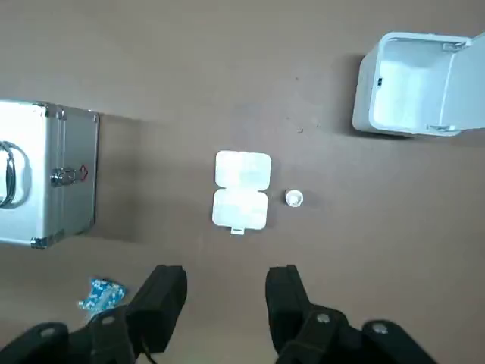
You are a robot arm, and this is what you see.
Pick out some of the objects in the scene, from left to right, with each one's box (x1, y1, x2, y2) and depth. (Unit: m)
- white plastic box: [0, 100, 99, 249], 0.480 m
- blue patterned packet: [78, 278, 127, 321], 0.641 m
- white plastic box: [212, 150, 271, 235], 0.605 m
- white bottle cap: [285, 190, 303, 207], 0.563 m
- white plastic box: [352, 33, 485, 136], 0.554 m

